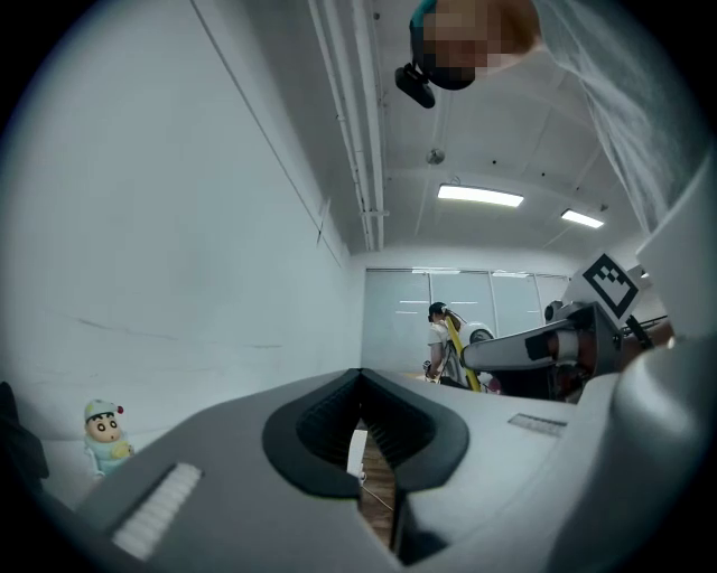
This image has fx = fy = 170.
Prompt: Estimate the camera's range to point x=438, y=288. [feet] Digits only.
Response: 8.3

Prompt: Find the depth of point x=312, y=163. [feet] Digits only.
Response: 4.6

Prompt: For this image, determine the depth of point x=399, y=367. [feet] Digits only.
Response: 7.4

